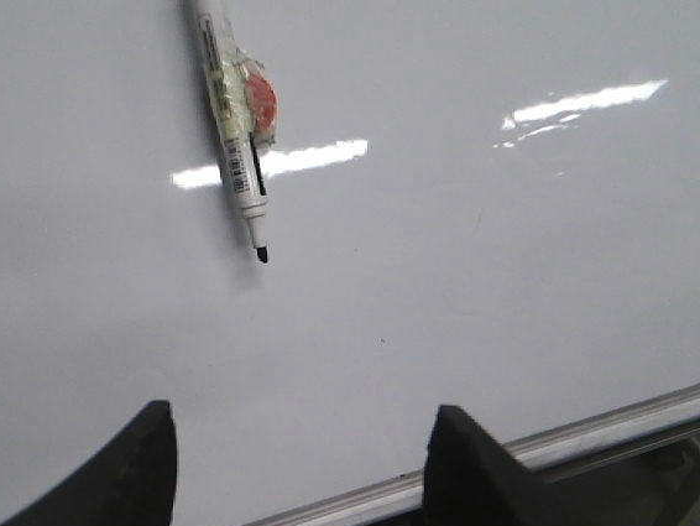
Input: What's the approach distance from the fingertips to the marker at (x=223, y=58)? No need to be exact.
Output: about 7 inches
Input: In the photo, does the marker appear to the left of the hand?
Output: yes
